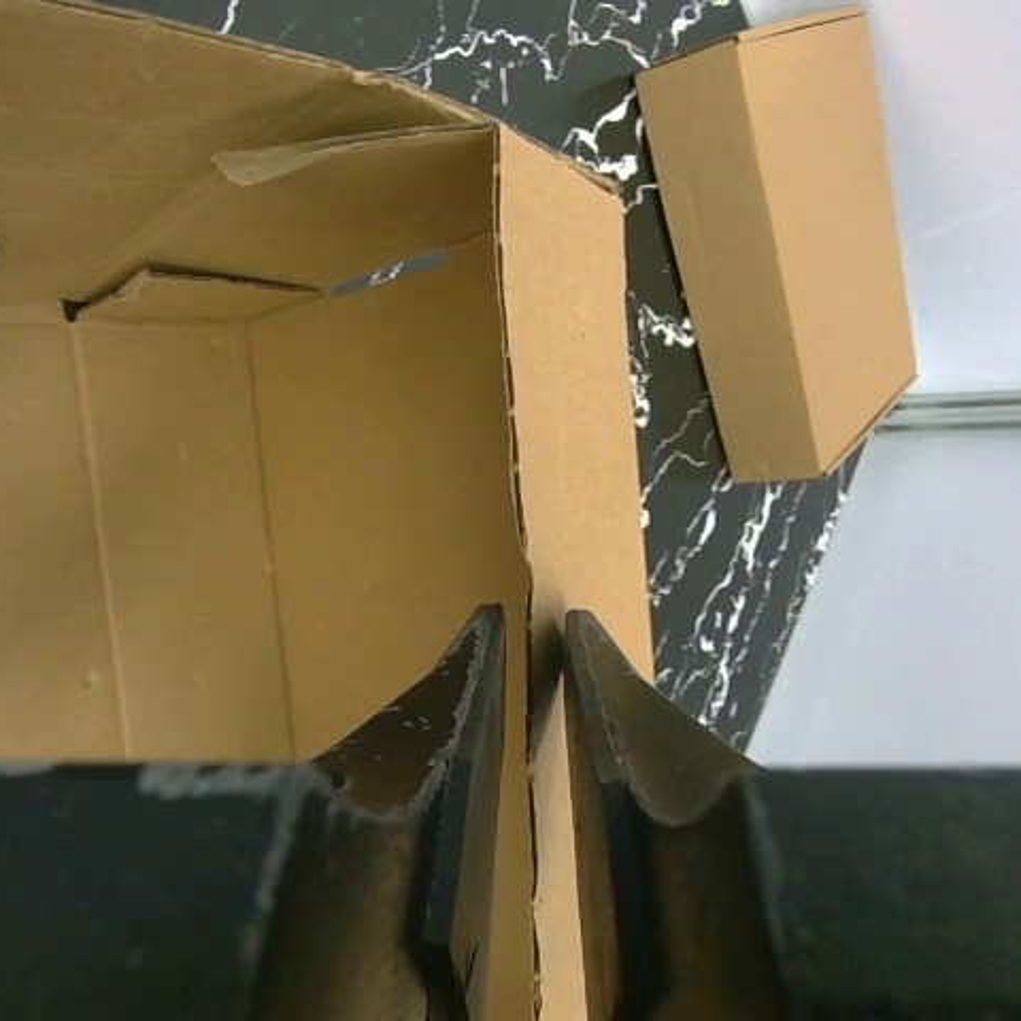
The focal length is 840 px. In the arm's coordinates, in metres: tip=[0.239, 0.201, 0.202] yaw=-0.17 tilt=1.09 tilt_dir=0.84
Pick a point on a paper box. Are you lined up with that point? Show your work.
Paper box: at (173, 532)
Where the gripper would land if lowered vertically: (532, 628)
Offset right in the image ≈ 0.011 m (as if seen from straight overhead; perspective puts the point's pixel left of the landing spot)
Offset up in the image ≈ 0.013 m
Image right, in the arm's axes = (cos(yaw), sin(yaw)) = (cos(-0.17), sin(-0.17)) = (0.986, -0.169)
Image up, in the arm's axes = (-sin(yaw), cos(yaw)) = (0.169, 0.986)
Move = offset right * image right + offset up * image up = 0.011 * (0.986, -0.169) + 0.013 * (0.169, 0.986) = (0.013, 0.011) m
Goal = tip + move = (0.239, 0.201) + (0.013, 0.011) = (0.252, 0.212) m
Distance to move = sqrt(0.013^2 + 0.011^2) = 0.017 m
Lined up (within 0.02 m)? 0.017 < 0.02, so yes
